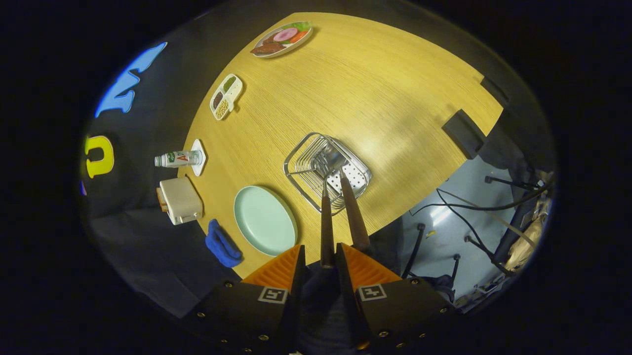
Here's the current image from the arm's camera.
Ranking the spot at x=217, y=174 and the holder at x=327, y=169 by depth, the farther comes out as the spot at x=217, y=174.
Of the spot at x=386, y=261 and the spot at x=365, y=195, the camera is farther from the spot at x=386, y=261.
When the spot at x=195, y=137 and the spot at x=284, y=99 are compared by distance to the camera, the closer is the spot at x=284, y=99.
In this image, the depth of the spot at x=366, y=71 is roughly 8.3 in.
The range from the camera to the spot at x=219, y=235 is 17.8 in.
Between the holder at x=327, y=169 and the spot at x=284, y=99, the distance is 7.9 in.
